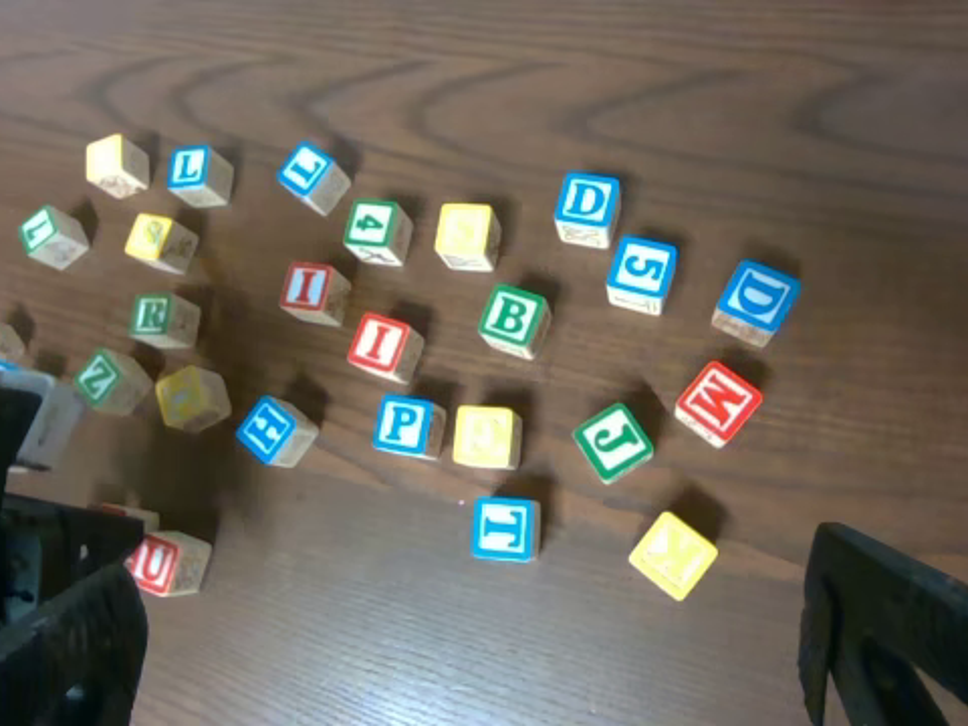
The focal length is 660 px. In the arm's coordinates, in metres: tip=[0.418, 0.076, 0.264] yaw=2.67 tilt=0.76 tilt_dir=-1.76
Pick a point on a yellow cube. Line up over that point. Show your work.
Yellow cube: at (674, 553)
Spot straight below the gripper: (584, 572)
Offset right in the picture: about 0.044 m
Offset up in the picture: about 0.009 m
Picture right, in the arm's axes = (cos(yaw), sin(yaw)) = (cos(2.67), sin(2.67)) = (-0.891, 0.454)
Picture up, in the arm's axes = (-sin(yaw), cos(yaw)) = (-0.454, -0.891)
Move = offset right * picture right + offset up * picture up = 0.044 * (-0.891, 0.454) + 0.009 * (-0.454, -0.891) = (-0.043, 0.012) m
Goal = tip + move = (0.418, 0.076) + (-0.043, 0.012) = (0.375, 0.088) m
Distance to move = sqrt((-0.043)^2 + 0.012^2) = 0.045 m
Lined up before moving (within 0.02 m)? 0.045 >= 0.02, so no
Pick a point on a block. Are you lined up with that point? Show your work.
Block: at (720, 402)
Spot straight below the gripper: (584, 572)
Offset right in the picture: about 0.071 m
Offset up in the picture: about 0.079 m
Picture right, in the arm's axes = (cos(yaw), sin(yaw)) = (cos(2.67), sin(2.67)) = (-0.891, 0.454)
Picture up, in the arm's axes = (-sin(yaw), cos(yaw)) = (-0.454, -0.891)
Move = offset right * picture right + offset up * picture up = 0.071 * (-0.891, 0.454) + 0.079 * (-0.454, -0.891) = (-0.099, -0.038) m
Goal = tip + move = (0.418, 0.076) + (-0.099, -0.038) = (0.319, 0.038) m
Distance to move = sqrt((-0.099)^2 + (-0.038)^2) = 0.106 m
Lined up (within 0.02 m)? 0.106 >= 0.02, so no
